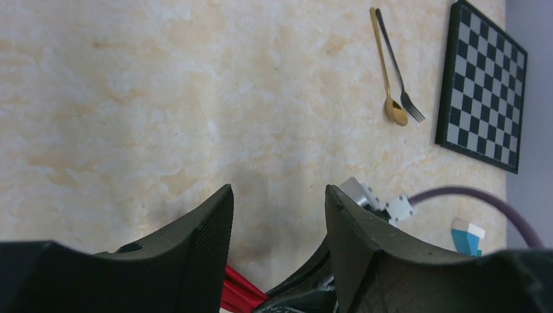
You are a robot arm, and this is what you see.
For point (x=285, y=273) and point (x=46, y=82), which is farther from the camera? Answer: point (x=285, y=273)
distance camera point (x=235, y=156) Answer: around 38.2 centimetres
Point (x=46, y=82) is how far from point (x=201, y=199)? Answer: around 19.9 centimetres
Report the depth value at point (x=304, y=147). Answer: around 43.3 centimetres
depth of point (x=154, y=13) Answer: around 33.6 centimetres
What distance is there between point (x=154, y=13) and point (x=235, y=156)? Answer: around 19.2 centimetres
